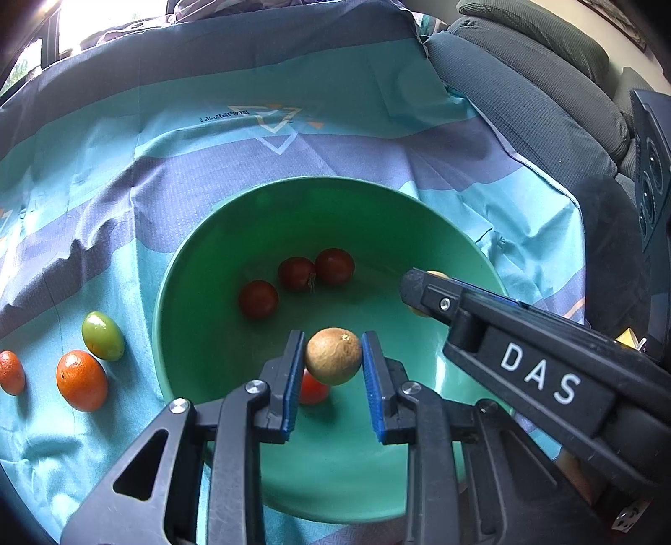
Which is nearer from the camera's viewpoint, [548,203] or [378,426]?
[378,426]

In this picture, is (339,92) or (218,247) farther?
(339,92)

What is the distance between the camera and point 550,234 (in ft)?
1.09

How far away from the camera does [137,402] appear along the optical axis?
0.12m

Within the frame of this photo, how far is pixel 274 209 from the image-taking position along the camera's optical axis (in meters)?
0.17

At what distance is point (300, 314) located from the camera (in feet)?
0.63

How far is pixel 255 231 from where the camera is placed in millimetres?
169

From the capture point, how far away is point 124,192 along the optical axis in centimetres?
20.1

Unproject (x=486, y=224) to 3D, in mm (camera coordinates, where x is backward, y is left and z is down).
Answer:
(-344, -232, -77)

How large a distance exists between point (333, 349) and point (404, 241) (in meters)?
0.12

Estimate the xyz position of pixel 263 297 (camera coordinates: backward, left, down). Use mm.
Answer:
(-174, 51, 16)

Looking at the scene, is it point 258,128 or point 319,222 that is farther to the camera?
point 258,128

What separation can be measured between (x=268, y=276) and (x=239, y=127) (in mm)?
276

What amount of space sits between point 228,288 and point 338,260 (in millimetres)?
87

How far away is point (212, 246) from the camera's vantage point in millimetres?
139

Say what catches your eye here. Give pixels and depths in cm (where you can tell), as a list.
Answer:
- green bowl (440, 235): 18.0 cm
- grey sofa (524, 97)
- dark speaker (652, 168)
- tan round fruit (334, 356): 10.4 cm
- green fruit (102, 336)

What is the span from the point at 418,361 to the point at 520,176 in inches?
17.51

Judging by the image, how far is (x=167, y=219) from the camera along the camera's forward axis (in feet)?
0.69
